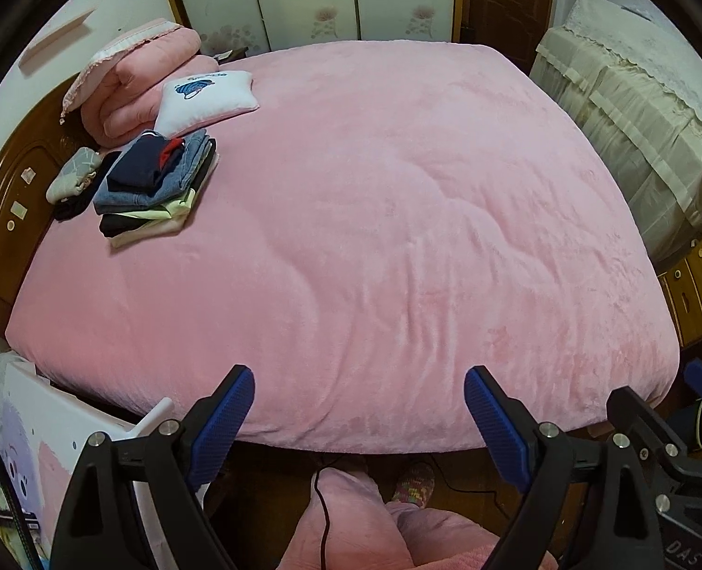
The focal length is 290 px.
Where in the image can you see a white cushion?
(208, 99)

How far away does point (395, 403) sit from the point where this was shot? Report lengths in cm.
roughly 37.6 centimetres

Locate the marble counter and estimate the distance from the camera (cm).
No marble counter in view, so I can't say.

